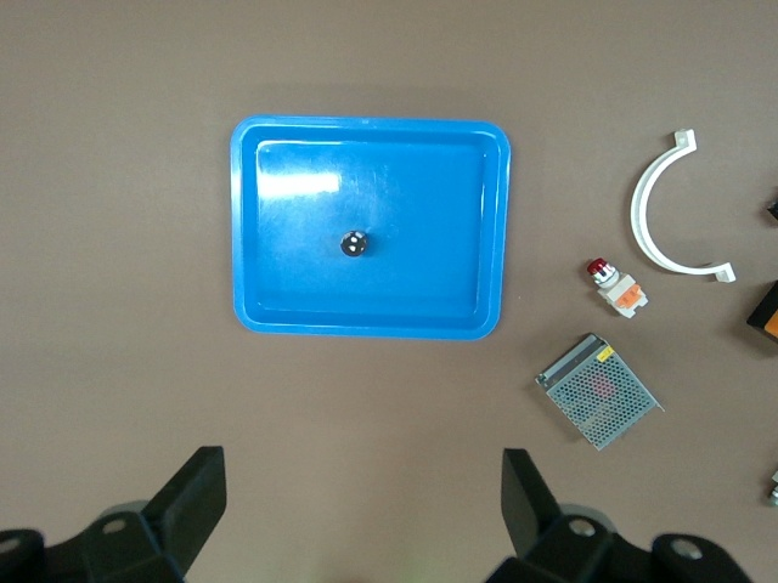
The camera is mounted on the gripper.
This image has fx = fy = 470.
**How much is the width of the blue tray at pixel (368, 221)? In inches, please. Just the number.**
13.2

**Work out how far the perforated metal box at pixel (590, 383) is from the camera's viewpoint. In inches, please. Just the number.**
23.4

**Give your best guess for how wide the perforated metal box at pixel (590, 383) is. In inches, please. Just the number.**
4.8

